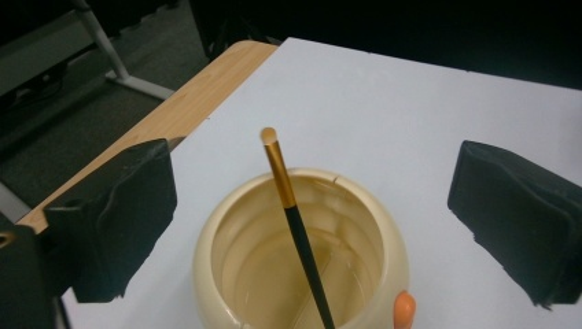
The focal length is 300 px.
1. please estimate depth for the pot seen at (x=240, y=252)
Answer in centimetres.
Maybe 19.5 cm.
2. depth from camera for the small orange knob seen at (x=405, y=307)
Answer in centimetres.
About 12.1 cm.
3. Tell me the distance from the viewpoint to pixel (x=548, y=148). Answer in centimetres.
I'd say 28.2 cm.
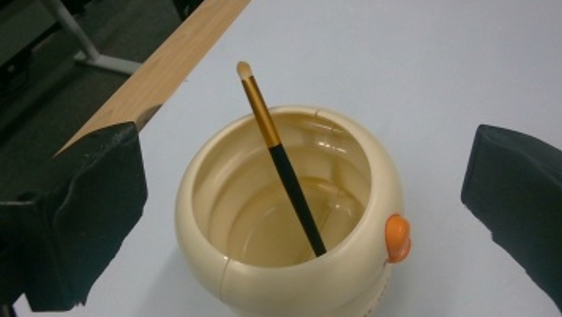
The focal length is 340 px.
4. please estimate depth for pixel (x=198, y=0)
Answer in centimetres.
Maybe 133.3 cm.
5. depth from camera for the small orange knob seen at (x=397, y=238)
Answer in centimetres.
About 13.1 cm.
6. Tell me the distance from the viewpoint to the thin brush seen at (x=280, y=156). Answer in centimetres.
I'd say 16.9 cm.
